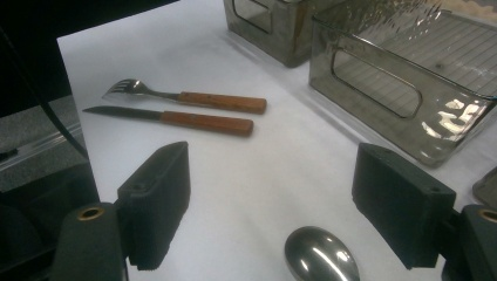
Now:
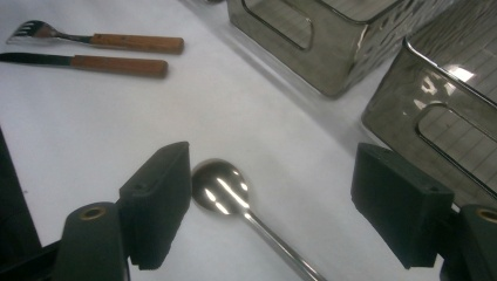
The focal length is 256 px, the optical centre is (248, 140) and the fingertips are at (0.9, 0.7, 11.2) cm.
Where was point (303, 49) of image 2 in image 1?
[402, 118]
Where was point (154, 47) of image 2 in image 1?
[238, 106]
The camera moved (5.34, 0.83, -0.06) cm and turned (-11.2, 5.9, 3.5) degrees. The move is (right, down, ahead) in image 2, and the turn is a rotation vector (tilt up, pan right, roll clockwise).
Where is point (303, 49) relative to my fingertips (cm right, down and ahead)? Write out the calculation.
Match in image 1: (402, 118)
Lens distortion: small
Without the rotation = (402, 118) rotated by (11.2, -5.9, -3.5) degrees = (370, 60)
Disparity in x = 370 - 303 = 67 px
Pixels from centre = 370 - 248 = 122 px
Depth = (focal length · move right - pixels from centre · move ahead) / disparity = (256 · 5.34 - 122 · (-0.06)) / 67 = (1367.04 - (-7.32)) / 67 = 1374.36 / 67 = 20.5 cm
Right of the camera = (x - centre x) · depth / focal length = (303 - 248) · 20.5 / 256 = 4.4 cm
Down from the camera = (y - centre y) · depth / focal length = (49 - 140) · 20.5 / 256 = -7.3 cm
Offset = (right, down, depth) - fingertips = (4.4, -7.3, 20.5) - (0.9, 0.7, 11.2) = (3.5, -8.0, 9.3) cm
Would the fingertips close on that exact spot? no
